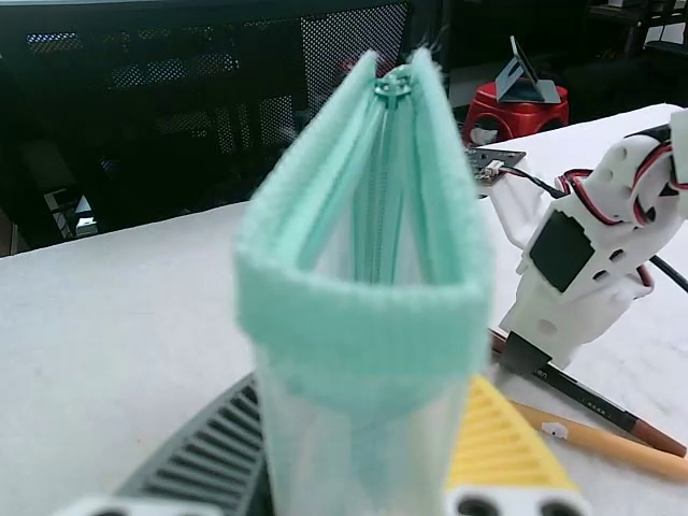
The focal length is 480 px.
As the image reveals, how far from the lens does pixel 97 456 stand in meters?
0.27

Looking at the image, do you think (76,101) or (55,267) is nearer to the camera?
(55,267)

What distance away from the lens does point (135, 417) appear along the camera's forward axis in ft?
0.95

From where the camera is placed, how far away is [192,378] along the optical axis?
31.0 centimetres

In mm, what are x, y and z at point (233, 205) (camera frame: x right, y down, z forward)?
(-110, -54, 481)

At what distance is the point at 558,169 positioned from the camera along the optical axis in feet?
1.72

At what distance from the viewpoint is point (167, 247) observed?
1.402 ft

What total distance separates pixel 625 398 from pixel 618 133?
0.42 metres

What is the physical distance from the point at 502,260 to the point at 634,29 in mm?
1939

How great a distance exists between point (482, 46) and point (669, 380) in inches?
86.26

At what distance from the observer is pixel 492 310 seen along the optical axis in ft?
1.16

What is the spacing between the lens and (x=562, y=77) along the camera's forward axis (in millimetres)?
1841

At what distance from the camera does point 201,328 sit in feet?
1.14

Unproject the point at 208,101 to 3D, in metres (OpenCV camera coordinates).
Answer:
(-0.155, -0.180, 0.551)

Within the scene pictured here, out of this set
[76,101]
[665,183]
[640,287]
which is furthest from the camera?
[76,101]

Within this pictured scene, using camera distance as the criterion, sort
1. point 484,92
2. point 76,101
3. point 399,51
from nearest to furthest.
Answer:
point 76,101 < point 399,51 < point 484,92

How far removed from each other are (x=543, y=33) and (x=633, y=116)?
1820 mm

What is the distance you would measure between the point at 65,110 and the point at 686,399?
1.955 feet

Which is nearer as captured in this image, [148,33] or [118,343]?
[118,343]

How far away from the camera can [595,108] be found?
1.81m

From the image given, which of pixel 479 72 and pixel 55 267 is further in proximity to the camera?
pixel 479 72

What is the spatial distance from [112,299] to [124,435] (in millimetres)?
130

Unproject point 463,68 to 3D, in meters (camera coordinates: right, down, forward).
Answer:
(0.552, -0.891, 2.258)
